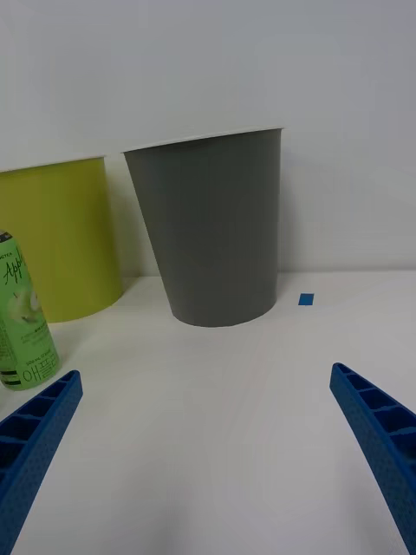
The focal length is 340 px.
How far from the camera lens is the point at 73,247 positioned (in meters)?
0.49

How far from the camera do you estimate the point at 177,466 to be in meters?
0.26

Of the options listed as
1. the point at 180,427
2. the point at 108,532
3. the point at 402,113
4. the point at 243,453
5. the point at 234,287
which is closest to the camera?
the point at 108,532

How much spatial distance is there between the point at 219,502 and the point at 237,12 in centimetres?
56.3

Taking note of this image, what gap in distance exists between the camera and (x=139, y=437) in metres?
0.29

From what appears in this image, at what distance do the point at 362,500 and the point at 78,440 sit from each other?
0.23 m

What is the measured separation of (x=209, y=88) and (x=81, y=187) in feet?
0.79

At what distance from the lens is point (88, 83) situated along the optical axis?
1.799 ft

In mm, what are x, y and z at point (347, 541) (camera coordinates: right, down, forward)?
(81, 151, 194)

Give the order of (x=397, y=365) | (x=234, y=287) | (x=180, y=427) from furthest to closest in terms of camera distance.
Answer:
(x=234, y=287) → (x=397, y=365) → (x=180, y=427)

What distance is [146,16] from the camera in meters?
0.49

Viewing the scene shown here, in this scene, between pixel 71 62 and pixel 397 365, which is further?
pixel 71 62

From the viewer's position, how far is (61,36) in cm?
53.1

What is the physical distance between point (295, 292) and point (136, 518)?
0.36 meters

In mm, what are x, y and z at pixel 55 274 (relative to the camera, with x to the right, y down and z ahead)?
(-217, -6, 487)

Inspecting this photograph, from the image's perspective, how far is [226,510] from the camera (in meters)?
0.22

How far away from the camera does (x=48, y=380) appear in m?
0.38

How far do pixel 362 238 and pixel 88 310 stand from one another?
0.44 metres

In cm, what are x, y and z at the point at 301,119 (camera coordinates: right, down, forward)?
(13.6, -23.0, 48.9)

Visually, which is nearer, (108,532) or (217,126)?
(108,532)

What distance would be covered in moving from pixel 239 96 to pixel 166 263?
0.905 feet

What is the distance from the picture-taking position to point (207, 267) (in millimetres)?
408

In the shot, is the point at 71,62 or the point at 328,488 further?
the point at 71,62
